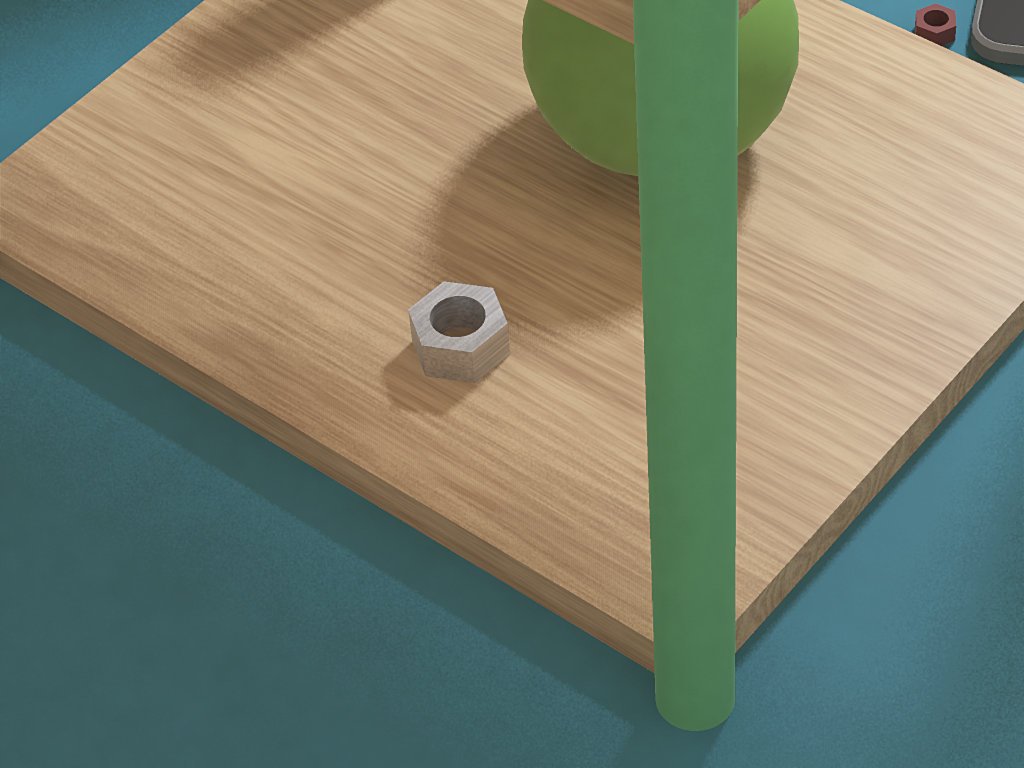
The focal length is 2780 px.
range to the nut located at column 453, row 314 - 32.0 in
the spot at column 870, row 244 distance from viewpoint - 32.7 in
line length the spot at column 424, row 218 to the nut located at column 453, row 314 - 1.9 in
direct distance the spot at column 77, row 757–the spot at column 870, row 244 - 11.0 in
